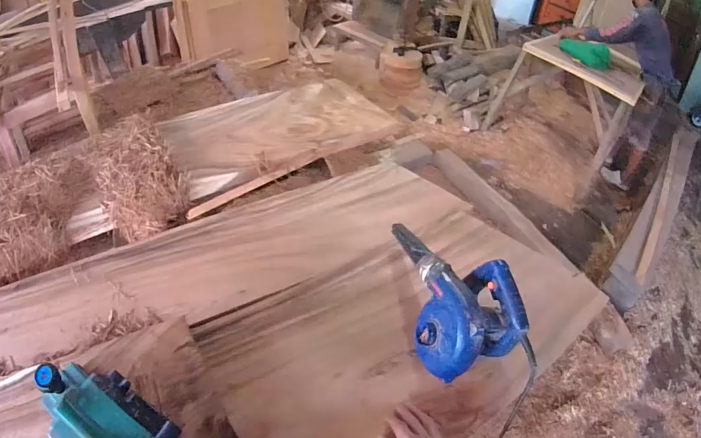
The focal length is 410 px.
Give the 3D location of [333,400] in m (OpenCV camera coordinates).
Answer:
(-0.031, 0.307, 0.643)

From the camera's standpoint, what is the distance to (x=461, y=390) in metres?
0.672

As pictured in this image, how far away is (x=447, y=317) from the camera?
62.3 cm

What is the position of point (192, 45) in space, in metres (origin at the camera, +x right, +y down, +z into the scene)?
(-1.366, -1.441, 3.067)

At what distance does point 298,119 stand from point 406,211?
536 millimetres

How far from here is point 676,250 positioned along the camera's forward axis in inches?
88.02

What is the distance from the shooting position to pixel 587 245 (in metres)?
2.386

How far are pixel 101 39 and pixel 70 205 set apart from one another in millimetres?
2715

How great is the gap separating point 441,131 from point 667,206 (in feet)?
5.999

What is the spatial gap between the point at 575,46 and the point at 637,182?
1320mm

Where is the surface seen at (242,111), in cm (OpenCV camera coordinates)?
(-35.6, -34.3, 127.2)

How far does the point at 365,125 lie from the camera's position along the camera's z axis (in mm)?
1271

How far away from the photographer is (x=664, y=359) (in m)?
1.649

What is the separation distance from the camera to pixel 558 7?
521.0 cm

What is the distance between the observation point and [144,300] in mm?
728

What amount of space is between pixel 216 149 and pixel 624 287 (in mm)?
2098

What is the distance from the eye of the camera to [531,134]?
2.969 m
